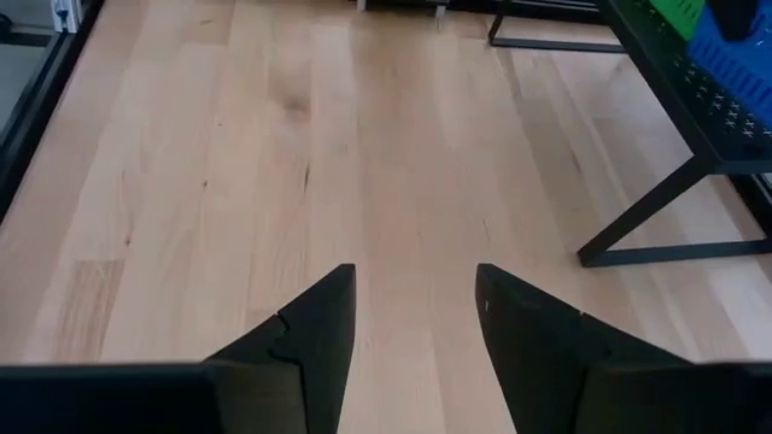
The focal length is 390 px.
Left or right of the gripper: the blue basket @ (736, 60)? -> Right.
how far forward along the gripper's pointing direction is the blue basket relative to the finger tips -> About 159 millimeters.
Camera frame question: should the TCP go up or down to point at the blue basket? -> Up.
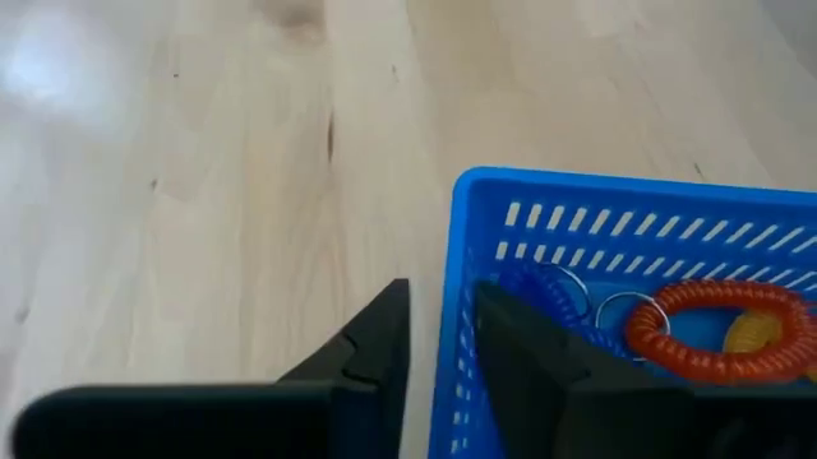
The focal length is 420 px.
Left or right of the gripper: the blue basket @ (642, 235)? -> Right.
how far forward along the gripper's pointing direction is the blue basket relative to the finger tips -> About 31 millimeters.
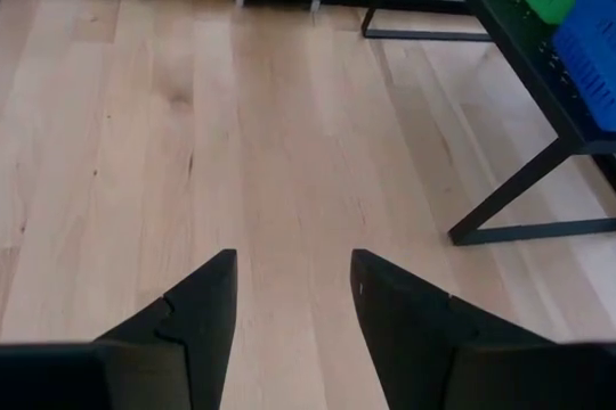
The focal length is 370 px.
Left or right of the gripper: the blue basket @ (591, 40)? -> Right.
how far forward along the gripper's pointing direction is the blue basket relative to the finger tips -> About 166 millimeters.
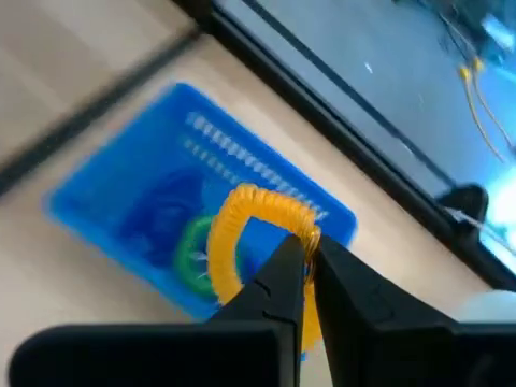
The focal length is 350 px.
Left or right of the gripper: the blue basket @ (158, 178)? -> Left.
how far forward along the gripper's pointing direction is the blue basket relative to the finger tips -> About 136 millimeters.
